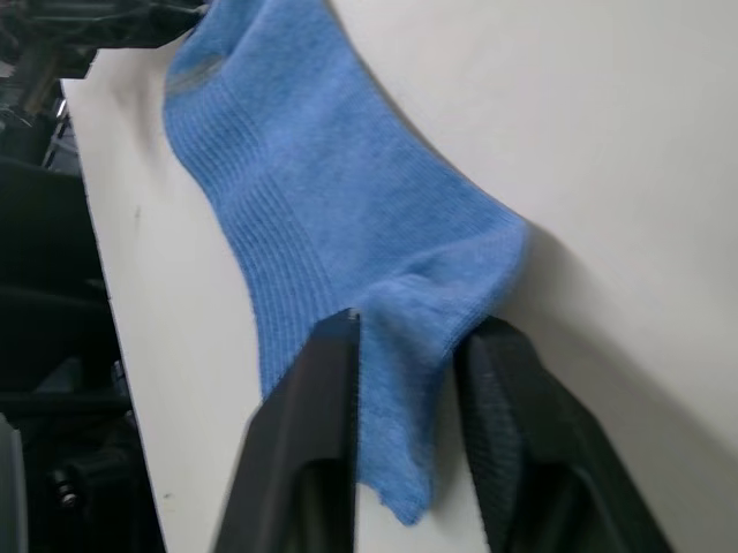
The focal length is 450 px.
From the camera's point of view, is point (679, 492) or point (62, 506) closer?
point (679, 492)

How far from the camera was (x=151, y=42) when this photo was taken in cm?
20.2

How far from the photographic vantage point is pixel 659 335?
0.081m

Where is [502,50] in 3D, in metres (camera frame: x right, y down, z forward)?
(0.032, -0.054, 0.106)

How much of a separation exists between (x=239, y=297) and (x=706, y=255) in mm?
135

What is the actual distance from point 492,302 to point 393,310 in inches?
0.85

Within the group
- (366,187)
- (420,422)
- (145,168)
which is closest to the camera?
(420,422)

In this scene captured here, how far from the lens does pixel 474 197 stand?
101 mm

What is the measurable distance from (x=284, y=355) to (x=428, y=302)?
63 mm

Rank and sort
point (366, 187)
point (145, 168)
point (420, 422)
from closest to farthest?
point (420, 422) < point (366, 187) < point (145, 168)

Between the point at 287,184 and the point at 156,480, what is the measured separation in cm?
14.6

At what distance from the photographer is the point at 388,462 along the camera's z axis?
97 millimetres

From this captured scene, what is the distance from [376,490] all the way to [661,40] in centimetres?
10.9

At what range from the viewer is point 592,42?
94mm

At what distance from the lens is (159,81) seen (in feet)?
0.758

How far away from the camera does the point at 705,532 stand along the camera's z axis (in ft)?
0.246

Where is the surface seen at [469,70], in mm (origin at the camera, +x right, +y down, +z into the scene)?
(25, -51, 110)

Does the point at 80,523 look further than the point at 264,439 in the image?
Yes

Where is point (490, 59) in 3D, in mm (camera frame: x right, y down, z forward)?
(29, -52, 107)

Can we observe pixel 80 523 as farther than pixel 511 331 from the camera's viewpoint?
Yes

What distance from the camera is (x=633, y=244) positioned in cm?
8.5

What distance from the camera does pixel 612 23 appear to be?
9.2cm

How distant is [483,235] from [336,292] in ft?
0.155
